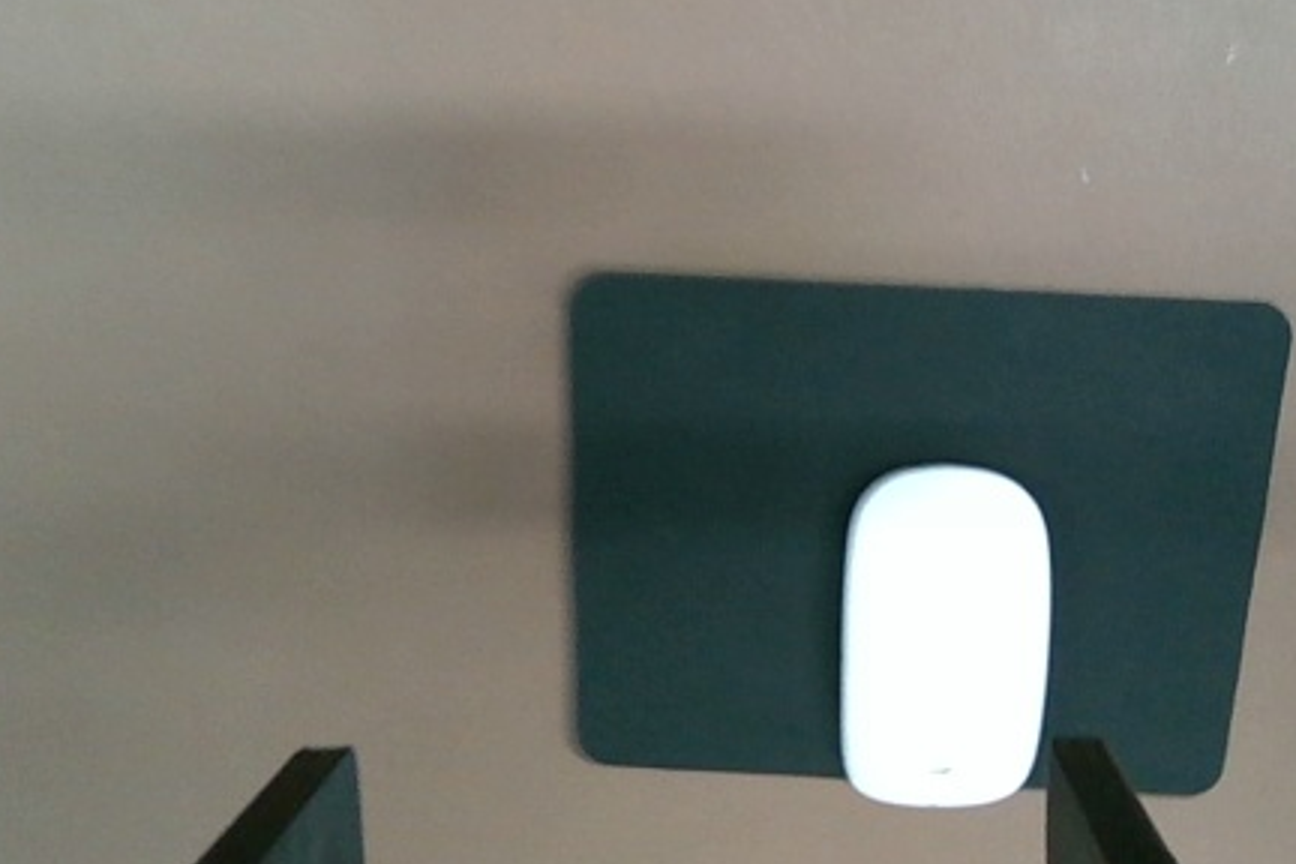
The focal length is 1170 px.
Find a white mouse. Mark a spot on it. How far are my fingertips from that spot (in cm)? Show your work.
Where the fingertips would meet: at (710, 764), depth: about 16.4 cm
White mouse: at (949, 580), depth: about 33.8 cm
Ahead = object depth - fingertip depth = 33.8 - 16.4 = 17.4 cm
Right of the fingertips: about 5.9 cm
Down from the fingertips: about 1.2 cm
Total distance = sqrt(ahead^2 + right^2 + down^2) = sqrt(17.4^2 + 5.9^2 + 1.2^2) = 18.4 cm
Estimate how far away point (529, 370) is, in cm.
34.4
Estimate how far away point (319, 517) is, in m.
0.358
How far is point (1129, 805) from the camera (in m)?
0.129
